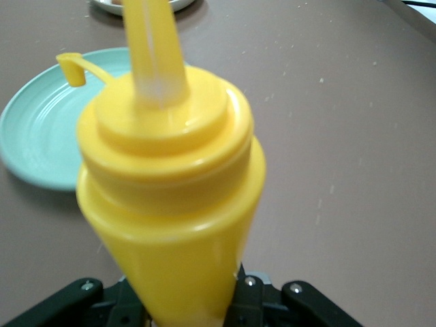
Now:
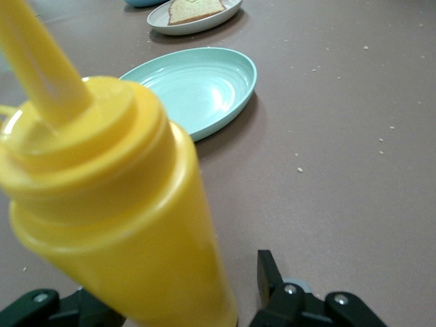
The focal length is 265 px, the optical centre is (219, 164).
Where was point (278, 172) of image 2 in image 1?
hidden
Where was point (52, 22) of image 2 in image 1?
out of view
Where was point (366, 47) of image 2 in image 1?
[321, 80]
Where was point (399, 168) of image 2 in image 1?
[331, 242]
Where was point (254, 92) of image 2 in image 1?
hidden
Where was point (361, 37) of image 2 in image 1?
[318, 65]
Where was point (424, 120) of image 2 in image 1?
[361, 184]
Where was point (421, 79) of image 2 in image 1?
[365, 132]
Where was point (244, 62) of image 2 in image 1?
hidden
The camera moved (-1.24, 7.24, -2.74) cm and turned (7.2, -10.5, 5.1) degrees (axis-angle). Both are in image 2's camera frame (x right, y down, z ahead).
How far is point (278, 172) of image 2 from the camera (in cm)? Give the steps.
Same point in image 1: hidden, so can't triangulate
Depth ≈ 22.8 cm
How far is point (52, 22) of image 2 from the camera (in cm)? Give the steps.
Same point in image 1: out of view, so can't triangulate
Depth ≈ 78.5 cm
